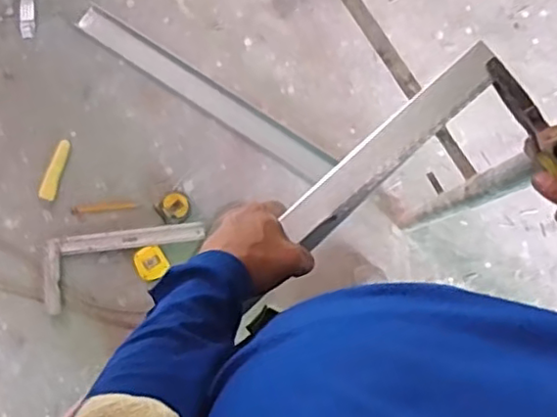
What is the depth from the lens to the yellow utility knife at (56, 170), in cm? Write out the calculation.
Edge pixels: (64, 139), (45, 200)
Actual size across the view ≈ 14.2 cm
Size in the image = √((64 - 45)² + (200 - 139)²) = 64 px
Focal length ≈ 630 px
Depth = focal length · actual size / size in the image = 630 · 14.2 / 64 = 139.8 cm
